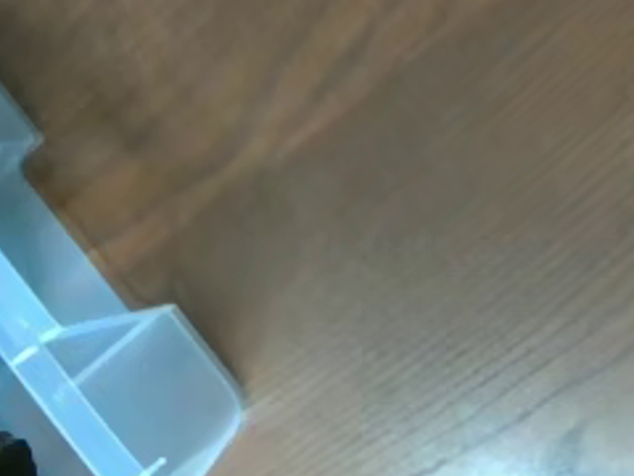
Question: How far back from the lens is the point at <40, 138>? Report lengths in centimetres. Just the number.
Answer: 43.9

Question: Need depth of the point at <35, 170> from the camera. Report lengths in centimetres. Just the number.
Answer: 44.5

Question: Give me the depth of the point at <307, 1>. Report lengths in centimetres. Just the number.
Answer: 39.3

